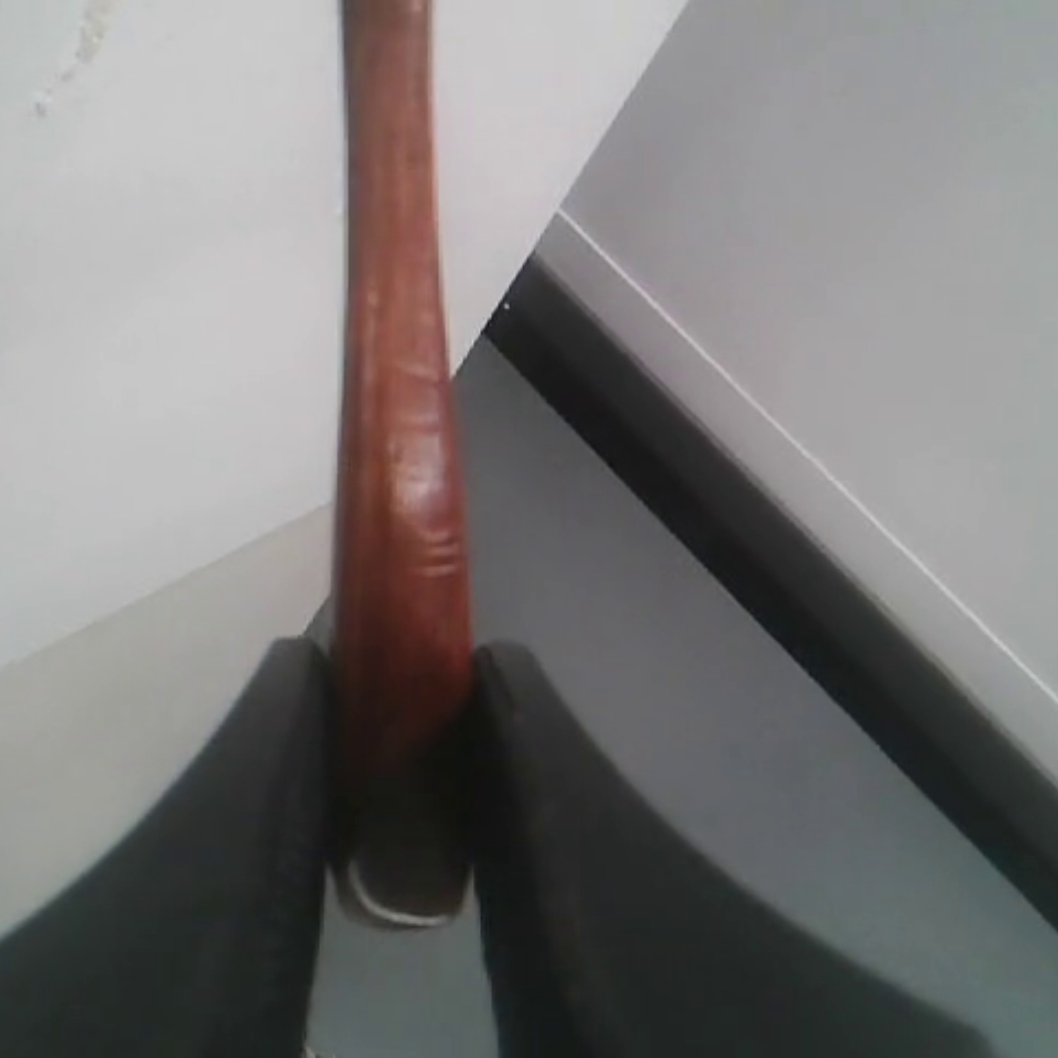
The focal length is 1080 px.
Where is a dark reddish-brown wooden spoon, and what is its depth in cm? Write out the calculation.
Location: (397, 400)
Edge pixels: (340, 462), (457, 462)
Size in pixels = 457 - 340 = 117 px
Physical size ≈ 1.3 cm
Distance from the camera = focal length * physical size / size in pixels = 1080 * 1.3 / 117 = 12.0 cm
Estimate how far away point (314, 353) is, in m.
0.503
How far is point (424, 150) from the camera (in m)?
0.124
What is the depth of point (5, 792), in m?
0.653
